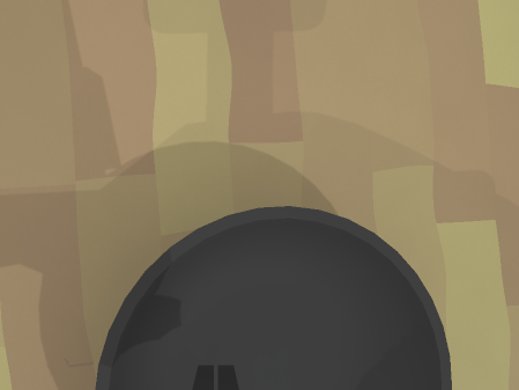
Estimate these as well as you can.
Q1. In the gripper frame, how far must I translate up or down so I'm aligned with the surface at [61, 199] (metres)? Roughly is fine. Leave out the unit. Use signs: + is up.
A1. 0.04

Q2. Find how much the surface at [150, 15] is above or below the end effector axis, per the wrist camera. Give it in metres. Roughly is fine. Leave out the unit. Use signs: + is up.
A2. 0.08

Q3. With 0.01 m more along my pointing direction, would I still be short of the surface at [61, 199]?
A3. yes

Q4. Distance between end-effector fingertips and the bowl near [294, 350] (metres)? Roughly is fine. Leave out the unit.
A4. 0.03

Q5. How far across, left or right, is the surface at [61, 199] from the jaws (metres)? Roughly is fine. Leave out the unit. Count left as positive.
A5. 0.04

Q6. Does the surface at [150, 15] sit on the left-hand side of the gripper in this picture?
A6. yes

